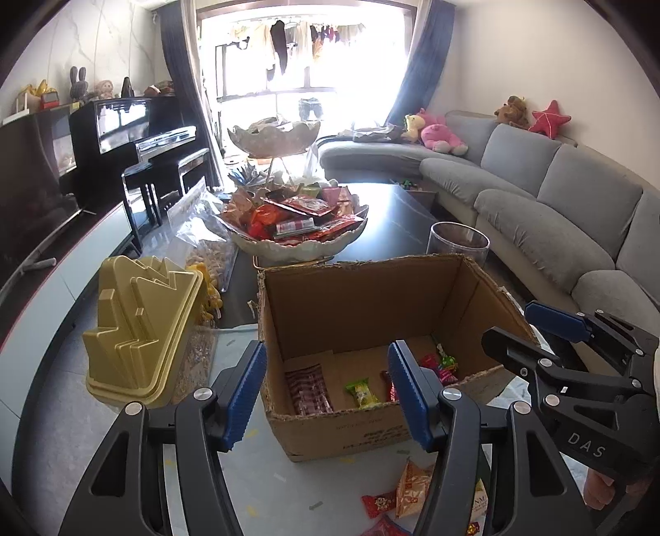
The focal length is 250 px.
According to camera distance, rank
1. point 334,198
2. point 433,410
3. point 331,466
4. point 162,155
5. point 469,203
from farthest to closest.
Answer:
point 162,155 → point 469,203 → point 334,198 → point 331,466 → point 433,410

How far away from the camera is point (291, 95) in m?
3.15

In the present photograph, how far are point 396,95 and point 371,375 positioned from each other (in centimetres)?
272.0

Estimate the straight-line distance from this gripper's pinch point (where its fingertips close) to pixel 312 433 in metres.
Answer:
0.07

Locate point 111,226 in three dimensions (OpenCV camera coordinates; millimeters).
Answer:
(-1203, -299, 1018)

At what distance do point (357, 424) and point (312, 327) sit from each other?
0.15m

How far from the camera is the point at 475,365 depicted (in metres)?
0.26

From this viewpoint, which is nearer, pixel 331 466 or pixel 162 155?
pixel 331 466

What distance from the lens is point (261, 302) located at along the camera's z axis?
0.21 meters

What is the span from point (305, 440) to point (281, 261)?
28.6 centimetres

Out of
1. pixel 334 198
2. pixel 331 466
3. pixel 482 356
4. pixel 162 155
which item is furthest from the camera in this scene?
pixel 162 155

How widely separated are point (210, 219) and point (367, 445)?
48.3cm

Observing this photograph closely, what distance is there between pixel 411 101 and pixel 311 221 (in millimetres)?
2545

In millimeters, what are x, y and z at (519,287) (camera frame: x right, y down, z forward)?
(992, 35, 1030)

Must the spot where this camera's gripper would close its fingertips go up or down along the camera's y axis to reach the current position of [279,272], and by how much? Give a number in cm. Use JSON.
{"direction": "up", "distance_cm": 4.2}

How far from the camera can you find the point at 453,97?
199.2cm

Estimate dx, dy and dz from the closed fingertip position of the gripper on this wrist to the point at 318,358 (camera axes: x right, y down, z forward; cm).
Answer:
(-1.1, 6.7, 18.7)

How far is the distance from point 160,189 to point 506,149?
104.11 inches

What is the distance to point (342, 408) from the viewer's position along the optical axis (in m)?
0.27

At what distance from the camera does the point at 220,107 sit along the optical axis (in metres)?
3.03

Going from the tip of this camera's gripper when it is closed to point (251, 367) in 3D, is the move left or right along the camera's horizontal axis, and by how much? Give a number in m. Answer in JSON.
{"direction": "left", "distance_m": 0.031}

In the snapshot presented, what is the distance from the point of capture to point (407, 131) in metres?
2.00

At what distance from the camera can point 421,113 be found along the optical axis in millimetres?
2042

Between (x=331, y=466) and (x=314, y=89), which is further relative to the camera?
(x=314, y=89)

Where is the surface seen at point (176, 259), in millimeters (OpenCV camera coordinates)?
(-258, -35, 382)

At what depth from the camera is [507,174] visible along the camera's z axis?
1.36 meters

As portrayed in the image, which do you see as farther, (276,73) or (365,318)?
(276,73)
